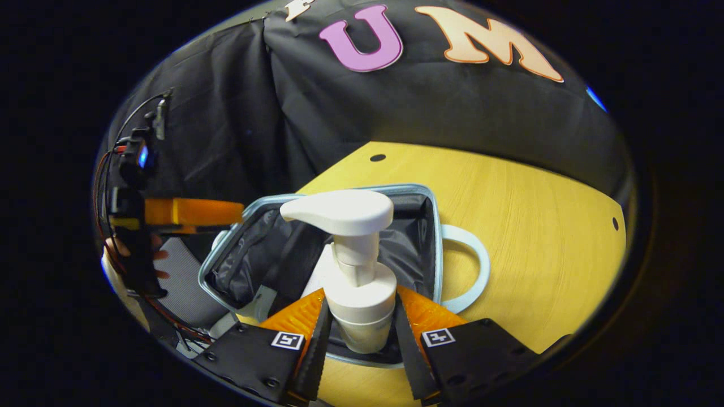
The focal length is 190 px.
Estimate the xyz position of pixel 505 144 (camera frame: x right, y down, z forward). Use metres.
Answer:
(0.414, -0.213, 0.371)

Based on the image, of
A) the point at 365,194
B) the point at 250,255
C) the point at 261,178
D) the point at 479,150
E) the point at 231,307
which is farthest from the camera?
the point at 261,178

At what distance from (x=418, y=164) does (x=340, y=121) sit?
0.393 m

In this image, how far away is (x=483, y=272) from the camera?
179mm

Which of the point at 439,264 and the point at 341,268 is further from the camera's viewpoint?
the point at 439,264

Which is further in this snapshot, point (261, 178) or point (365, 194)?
point (261, 178)

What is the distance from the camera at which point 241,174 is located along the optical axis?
0.716 metres

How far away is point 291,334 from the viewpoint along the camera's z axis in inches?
2.60

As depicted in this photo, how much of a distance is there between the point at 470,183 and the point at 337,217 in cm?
43.6

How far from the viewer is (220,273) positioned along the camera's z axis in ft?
0.922

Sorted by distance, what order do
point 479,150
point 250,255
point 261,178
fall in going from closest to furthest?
point 250,255
point 479,150
point 261,178

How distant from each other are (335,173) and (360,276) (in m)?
0.563

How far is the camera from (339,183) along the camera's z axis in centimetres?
55.5

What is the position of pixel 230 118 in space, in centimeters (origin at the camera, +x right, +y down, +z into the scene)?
(-61.6, -47.6, 56.0)

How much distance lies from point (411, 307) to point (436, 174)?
43.3cm

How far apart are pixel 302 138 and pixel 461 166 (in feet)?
2.496

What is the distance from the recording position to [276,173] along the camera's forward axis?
0.869 metres

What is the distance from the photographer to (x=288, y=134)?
817mm

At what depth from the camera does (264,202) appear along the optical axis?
421 mm

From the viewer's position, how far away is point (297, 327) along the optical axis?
0.079 metres

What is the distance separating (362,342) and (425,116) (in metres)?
0.608

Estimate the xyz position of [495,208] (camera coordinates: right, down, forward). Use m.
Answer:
(0.283, 0.000, 0.311)

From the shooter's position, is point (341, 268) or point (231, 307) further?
point (231, 307)
